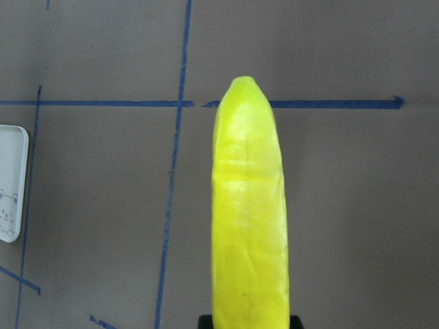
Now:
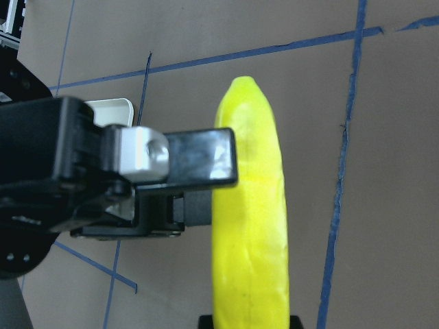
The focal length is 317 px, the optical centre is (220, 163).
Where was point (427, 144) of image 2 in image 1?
hidden
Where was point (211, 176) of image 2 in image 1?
moved
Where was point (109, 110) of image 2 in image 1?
[6, 136]
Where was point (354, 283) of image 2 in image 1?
[175, 284]
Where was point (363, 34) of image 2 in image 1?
[182, 105]
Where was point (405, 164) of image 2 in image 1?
[203, 204]
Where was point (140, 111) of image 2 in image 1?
[34, 139]
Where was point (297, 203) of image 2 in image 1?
[144, 227]
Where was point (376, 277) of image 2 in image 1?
[187, 280]
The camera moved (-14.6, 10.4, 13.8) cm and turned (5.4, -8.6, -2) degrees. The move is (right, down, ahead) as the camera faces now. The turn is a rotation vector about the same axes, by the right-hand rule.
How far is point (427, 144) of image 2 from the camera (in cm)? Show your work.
Same point in image 1: hidden, so can't triangulate
Depth by eye: about 31.2 cm
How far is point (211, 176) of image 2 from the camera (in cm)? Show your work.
Same point in image 1: it moved, so can't triangulate
Depth by eye: about 11.3 cm
